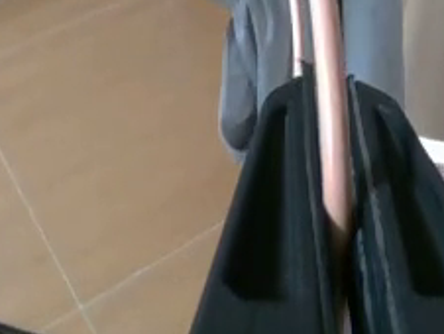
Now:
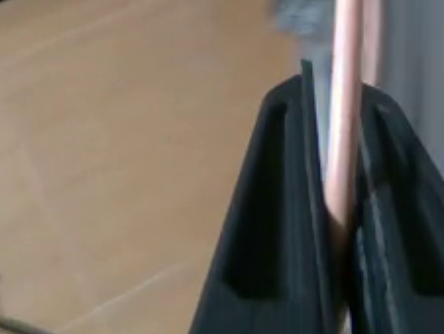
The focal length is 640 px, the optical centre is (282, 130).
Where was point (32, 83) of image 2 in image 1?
[8, 85]
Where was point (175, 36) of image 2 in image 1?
[151, 34]
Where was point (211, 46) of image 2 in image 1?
[186, 43]
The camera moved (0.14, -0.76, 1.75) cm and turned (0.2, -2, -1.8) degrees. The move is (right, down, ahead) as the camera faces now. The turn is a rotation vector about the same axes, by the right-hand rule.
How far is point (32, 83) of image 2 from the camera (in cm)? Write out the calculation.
In image 1: (8, 85)
Lens distortion: small
Corrected for the turn = (8, 85) rotated by (-0.2, 2, 1.8) degrees = (36, 80)
Parallax in x = 36 - 32 = 4 px, too small to triangulate
Estimated depth ≈ 158.2 cm
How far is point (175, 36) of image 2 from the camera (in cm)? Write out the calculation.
In image 1: (151, 34)
Lens distortion: small
Corrected for the turn = (151, 34) rotated by (-0.2, 2, 1.8) degrees = (177, 33)
Parallax in y = 33 - 36 = -3 px, too small to triangulate
Estimated depth ≈ 162.6 cm
